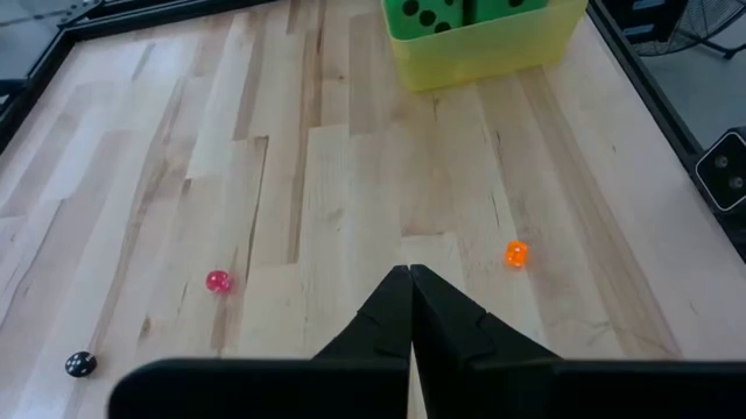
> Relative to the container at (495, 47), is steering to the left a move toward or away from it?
away from
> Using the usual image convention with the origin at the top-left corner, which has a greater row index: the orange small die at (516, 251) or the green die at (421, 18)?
the orange small die
